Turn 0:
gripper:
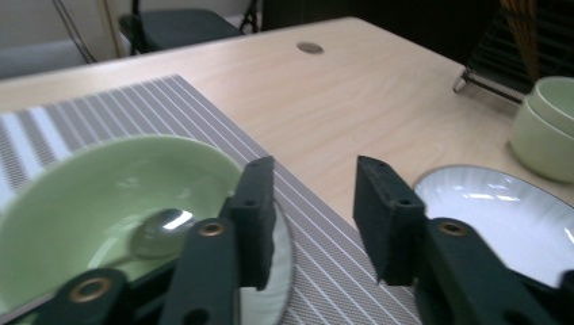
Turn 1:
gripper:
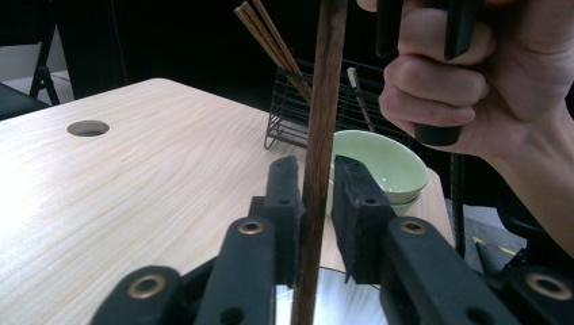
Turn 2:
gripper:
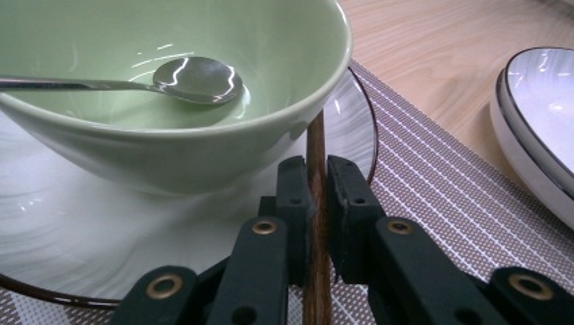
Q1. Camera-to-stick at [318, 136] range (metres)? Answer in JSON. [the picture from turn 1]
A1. {"value_m": 0.093}

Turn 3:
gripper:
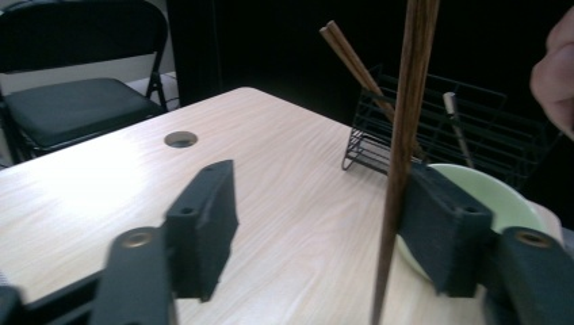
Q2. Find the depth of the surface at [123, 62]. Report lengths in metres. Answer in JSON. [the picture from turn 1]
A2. {"value_m": 1.403}

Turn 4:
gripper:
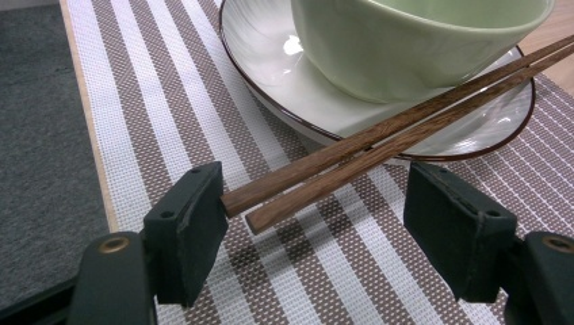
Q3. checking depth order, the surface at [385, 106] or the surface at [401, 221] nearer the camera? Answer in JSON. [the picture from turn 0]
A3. {"value": "surface at [401, 221]"}

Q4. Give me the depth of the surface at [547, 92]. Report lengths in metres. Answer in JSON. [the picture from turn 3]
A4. {"value_m": 0.118}

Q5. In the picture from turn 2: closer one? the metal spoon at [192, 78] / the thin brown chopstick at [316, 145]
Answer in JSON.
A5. {"value": "thin brown chopstick"}

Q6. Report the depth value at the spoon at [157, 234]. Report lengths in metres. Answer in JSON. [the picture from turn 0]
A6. {"value_m": 0.202}

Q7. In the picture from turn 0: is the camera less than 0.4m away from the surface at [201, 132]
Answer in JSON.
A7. {"value": true}

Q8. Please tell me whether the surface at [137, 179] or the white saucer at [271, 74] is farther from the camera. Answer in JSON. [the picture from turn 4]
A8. {"value": "white saucer at [271, 74]"}

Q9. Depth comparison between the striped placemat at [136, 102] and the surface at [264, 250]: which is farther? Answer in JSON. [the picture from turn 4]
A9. {"value": "striped placemat at [136, 102]"}

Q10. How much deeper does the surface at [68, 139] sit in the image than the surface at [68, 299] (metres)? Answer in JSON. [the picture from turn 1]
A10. {"value_m": 0.161}

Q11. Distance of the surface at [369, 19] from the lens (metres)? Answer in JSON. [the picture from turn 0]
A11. {"value_m": 1.309}

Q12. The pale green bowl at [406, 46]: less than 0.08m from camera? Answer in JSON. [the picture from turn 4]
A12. {"value": false}

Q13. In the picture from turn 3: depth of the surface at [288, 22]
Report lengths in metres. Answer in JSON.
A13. {"value_m": 1.209}

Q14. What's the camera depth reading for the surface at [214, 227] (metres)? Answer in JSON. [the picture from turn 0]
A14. {"value_m": 0.071}

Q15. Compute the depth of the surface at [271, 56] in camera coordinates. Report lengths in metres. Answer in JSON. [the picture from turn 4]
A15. {"value_m": 0.181}

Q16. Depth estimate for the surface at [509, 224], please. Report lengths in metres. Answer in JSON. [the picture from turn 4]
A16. {"value_m": 0.061}

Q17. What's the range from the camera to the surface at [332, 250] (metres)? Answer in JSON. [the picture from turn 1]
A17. {"value_m": 0.316}

